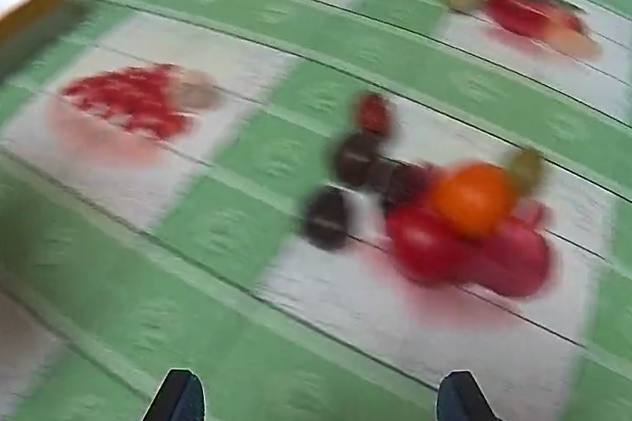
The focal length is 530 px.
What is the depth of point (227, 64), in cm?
29.3
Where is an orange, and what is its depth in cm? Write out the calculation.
Location: (474, 197)
Edge pixels: (449, 171), (502, 219)
Apparent size = √((502 - 449)² + (219 - 171)²) = 72 px
True size ≈ 3.0 cm
Depth = focal length × true size / apparent size = 530 × 3.0 / 72 = 22.1 cm
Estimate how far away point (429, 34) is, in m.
0.312
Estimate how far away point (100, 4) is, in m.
0.337
